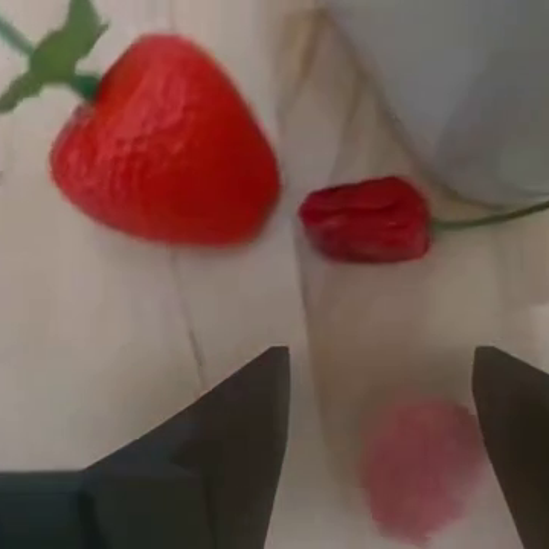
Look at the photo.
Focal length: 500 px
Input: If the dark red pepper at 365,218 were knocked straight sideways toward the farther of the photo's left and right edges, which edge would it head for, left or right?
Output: left
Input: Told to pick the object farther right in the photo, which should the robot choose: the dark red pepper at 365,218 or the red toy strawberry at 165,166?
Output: the dark red pepper
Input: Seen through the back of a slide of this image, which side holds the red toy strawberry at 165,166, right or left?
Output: right
